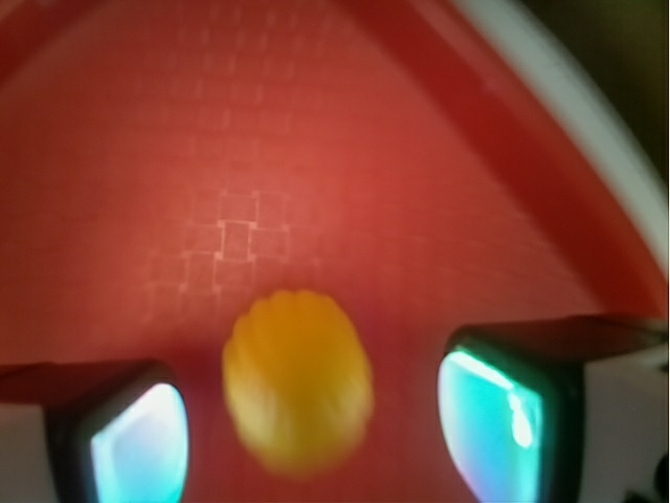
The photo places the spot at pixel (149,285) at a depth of 94 mm.
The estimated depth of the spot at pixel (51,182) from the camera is 92 mm.
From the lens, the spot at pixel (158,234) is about 95 mm away.
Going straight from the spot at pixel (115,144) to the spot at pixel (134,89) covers 17 mm.
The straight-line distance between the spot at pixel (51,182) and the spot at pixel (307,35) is 87 mm.
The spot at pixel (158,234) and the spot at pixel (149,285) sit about 14 mm from each other.
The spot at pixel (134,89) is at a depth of 97 mm.
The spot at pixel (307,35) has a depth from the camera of 105 mm.
